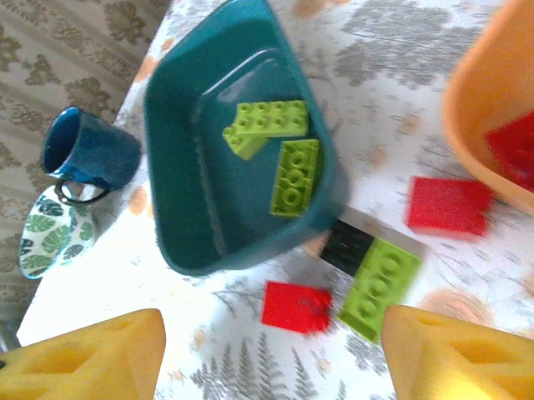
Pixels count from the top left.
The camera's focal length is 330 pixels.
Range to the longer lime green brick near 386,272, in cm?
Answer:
It's about 22 centimetres away.
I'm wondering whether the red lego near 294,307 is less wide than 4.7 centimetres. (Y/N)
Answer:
Y
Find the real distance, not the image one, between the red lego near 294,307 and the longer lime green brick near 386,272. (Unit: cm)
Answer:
About 7 centimetres, straight-line.
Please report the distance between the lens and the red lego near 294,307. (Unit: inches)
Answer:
The depth is 9 inches.
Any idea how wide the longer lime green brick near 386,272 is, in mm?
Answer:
Best guess: 30 millimetres.
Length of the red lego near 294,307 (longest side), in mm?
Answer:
46 millimetres, roughly.
